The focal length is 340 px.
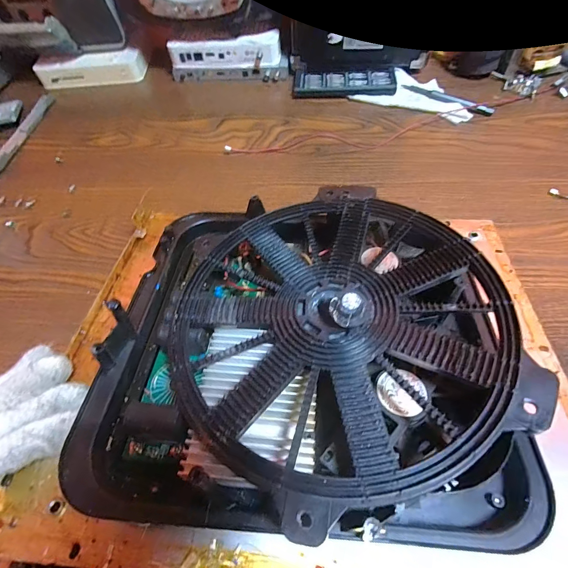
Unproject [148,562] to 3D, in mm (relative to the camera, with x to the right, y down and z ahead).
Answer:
(-80, 164, 200)

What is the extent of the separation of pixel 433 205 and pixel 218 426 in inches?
13.83

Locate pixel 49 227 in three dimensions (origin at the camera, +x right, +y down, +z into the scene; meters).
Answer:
(-0.293, -0.071, 0.424)

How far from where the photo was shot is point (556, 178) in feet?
1.370

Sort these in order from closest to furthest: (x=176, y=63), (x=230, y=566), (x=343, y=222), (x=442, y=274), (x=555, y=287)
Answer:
(x=230, y=566) < (x=442, y=274) < (x=343, y=222) < (x=555, y=287) < (x=176, y=63)

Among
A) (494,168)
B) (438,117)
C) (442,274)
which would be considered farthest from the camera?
(438,117)

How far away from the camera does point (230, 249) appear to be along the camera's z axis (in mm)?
294

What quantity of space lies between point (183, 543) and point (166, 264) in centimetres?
22.3

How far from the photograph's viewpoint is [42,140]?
504 millimetres

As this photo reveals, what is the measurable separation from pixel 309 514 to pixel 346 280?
0.495ft

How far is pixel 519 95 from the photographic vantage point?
1.634 ft

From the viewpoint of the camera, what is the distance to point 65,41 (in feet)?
1.692

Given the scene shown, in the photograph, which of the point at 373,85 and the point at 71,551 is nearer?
the point at 71,551

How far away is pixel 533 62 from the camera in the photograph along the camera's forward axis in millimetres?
493

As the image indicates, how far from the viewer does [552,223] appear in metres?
0.386

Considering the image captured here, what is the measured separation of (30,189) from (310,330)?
1.486 feet

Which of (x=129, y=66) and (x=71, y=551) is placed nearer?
(x=71, y=551)

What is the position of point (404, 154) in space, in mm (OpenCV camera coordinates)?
(161, -172, 453)

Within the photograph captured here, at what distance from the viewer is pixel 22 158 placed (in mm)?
490

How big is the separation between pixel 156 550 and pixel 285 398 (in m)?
0.116

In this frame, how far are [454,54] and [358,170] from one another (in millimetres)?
291

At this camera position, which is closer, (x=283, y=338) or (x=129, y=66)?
(x=283, y=338)

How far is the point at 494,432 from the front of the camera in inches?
7.29
